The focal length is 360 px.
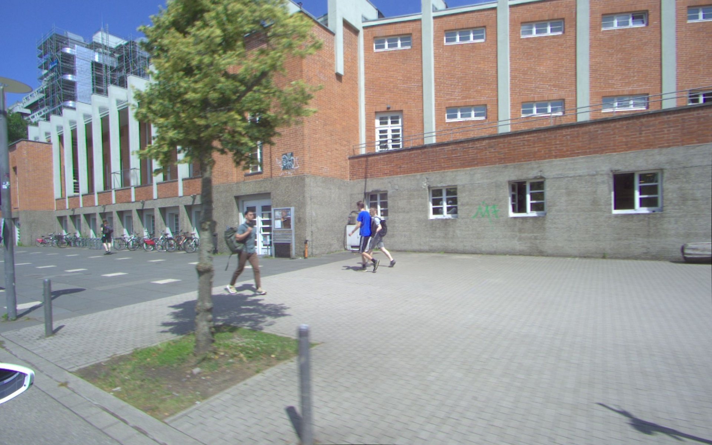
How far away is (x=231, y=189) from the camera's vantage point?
1627 centimetres

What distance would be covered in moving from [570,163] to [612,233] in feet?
7.77

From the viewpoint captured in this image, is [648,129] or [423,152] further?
[423,152]

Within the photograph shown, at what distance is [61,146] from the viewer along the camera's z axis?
33683 mm

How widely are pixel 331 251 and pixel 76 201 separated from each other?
92.9 ft

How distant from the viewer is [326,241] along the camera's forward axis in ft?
48.7

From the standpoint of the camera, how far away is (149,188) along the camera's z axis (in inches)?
957

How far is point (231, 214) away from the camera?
1631 cm

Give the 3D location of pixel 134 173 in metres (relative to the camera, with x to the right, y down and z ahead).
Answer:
(-15.49, -3.76, 25.38)

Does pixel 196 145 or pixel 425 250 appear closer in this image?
pixel 196 145

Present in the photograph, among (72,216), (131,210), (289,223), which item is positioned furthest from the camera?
(72,216)

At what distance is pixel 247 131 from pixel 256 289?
4468mm

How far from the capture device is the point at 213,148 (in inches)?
151

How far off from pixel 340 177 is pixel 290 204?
2.63 m

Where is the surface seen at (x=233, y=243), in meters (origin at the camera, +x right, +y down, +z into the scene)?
(-2.48, 0.28, 7.32)

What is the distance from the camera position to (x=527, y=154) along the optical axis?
12168mm

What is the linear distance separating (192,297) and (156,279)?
127 inches

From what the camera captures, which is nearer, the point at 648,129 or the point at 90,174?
the point at 648,129

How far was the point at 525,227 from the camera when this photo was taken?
1227 centimetres

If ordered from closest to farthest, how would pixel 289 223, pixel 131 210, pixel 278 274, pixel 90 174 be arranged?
pixel 278 274 → pixel 289 223 → pixel 131 210 → pixel 90 174

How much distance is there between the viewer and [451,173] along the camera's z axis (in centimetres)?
1361

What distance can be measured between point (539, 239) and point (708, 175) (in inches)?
174

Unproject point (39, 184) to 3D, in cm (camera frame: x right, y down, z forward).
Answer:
(-2847, -389, 3266)
